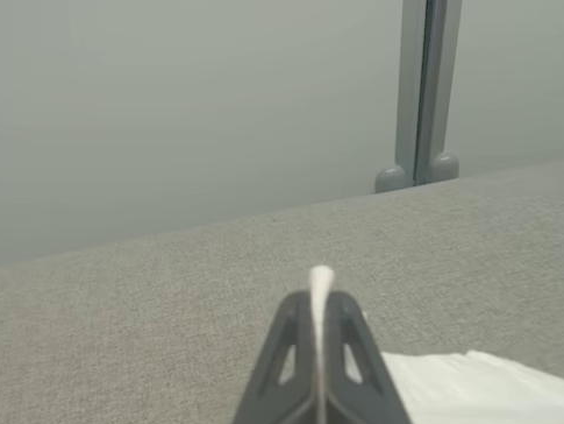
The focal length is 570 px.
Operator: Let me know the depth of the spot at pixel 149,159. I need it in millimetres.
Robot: around 612 millimetres
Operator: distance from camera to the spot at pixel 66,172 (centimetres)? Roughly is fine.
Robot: around 60 centimetres
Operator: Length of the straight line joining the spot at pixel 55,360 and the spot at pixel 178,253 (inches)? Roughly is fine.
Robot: around 4 inches
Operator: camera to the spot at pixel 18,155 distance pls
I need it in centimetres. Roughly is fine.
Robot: around 58 centimetres
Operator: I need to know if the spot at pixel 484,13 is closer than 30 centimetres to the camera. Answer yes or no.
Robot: no
